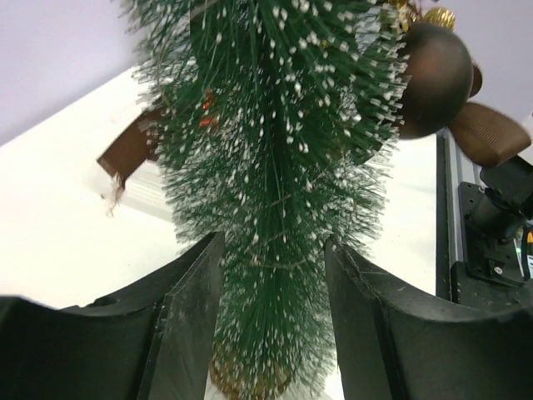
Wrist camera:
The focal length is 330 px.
How long is the brown bauble located at <439, 74> at its longest point? Answer in a sentence.
Answer: It comes to about 41 mm.
Compute the depth of the brown bauble located at <439, 74> in camera coordinates. Tell me briefly.
Answer: 124 mm from the camera.
